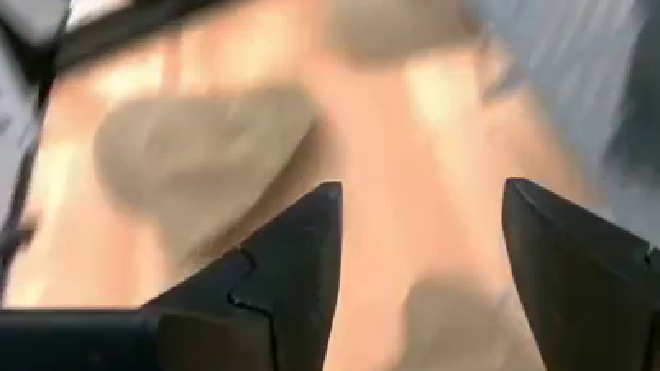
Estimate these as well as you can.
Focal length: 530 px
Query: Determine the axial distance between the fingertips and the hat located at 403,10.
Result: 42.6 cm
